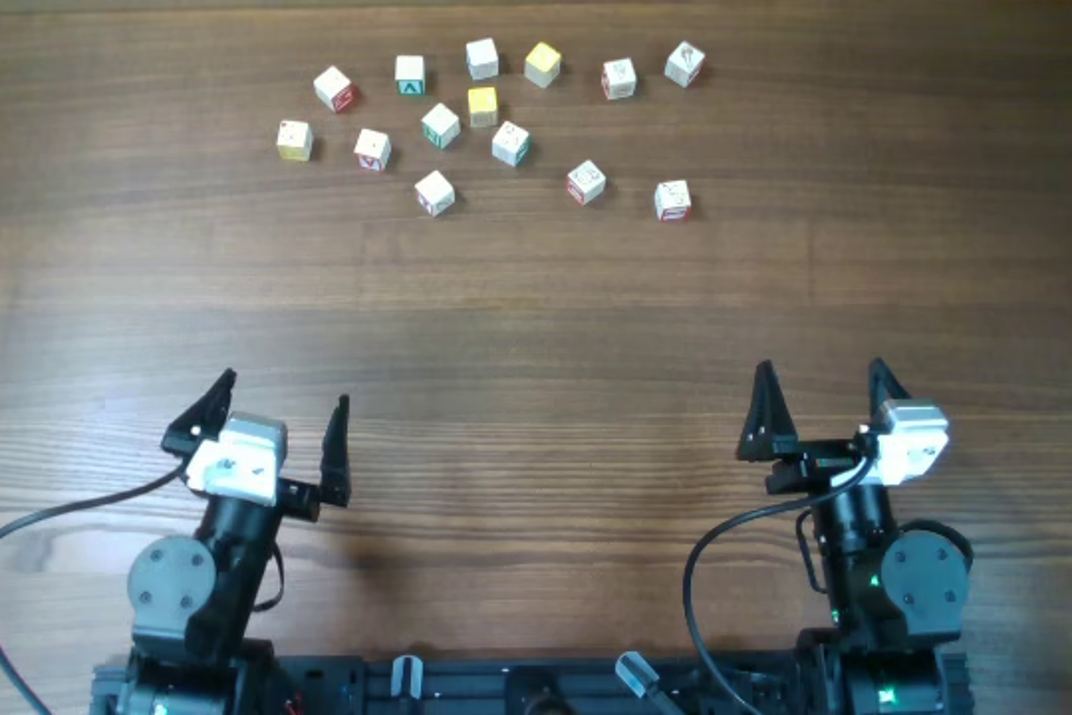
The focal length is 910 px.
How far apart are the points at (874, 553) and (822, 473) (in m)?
0.078
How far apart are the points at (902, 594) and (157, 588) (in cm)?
47.7
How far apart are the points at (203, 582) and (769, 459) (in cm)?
42.4
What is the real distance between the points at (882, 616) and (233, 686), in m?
0.447
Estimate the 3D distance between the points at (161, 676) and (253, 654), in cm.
8.2
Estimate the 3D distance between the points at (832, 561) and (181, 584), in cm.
46.3
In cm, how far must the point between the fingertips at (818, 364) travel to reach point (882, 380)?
5.2
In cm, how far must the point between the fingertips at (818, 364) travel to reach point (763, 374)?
5.4
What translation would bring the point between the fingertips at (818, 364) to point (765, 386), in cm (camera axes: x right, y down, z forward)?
-5.1, 1.7, -2.4
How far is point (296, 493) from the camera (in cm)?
68.5
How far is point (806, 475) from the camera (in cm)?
67.1
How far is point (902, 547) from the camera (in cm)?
59.1
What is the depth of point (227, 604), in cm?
61.7
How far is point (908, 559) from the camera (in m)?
0.588
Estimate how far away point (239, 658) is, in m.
0.640
